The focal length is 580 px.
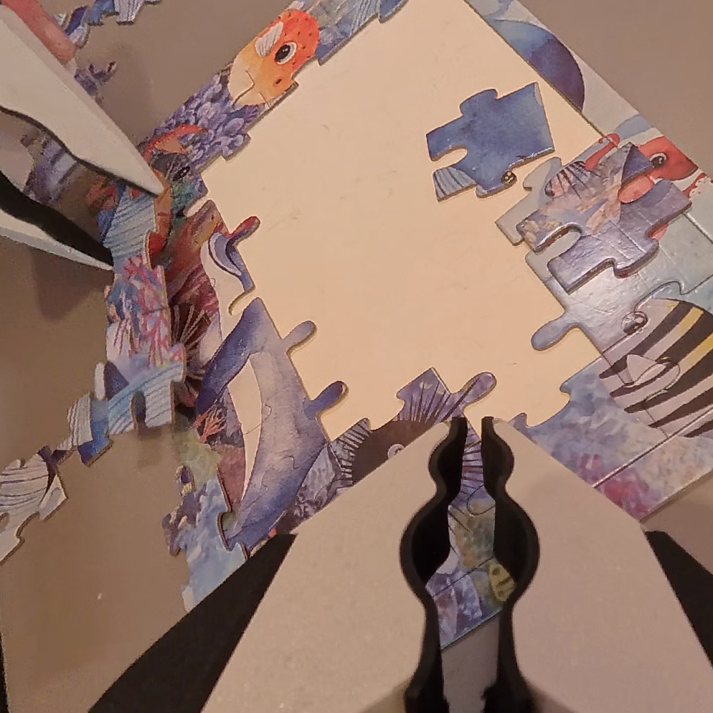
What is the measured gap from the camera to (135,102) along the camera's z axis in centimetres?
37.7

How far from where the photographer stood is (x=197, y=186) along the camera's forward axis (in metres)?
0.319

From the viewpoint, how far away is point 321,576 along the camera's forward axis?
0.084 metres

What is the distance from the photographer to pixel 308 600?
0.260 feet

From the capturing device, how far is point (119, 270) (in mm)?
276

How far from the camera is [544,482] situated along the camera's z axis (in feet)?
0.329

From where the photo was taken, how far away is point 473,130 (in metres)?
0.243

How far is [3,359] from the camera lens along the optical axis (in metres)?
0.348

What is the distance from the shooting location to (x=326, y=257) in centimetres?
25.7
